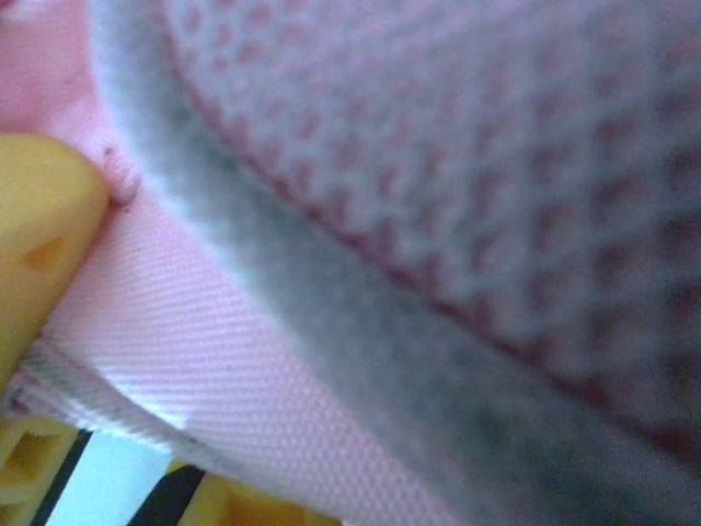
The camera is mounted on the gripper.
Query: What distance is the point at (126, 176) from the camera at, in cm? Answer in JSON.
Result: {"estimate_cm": 6.8}
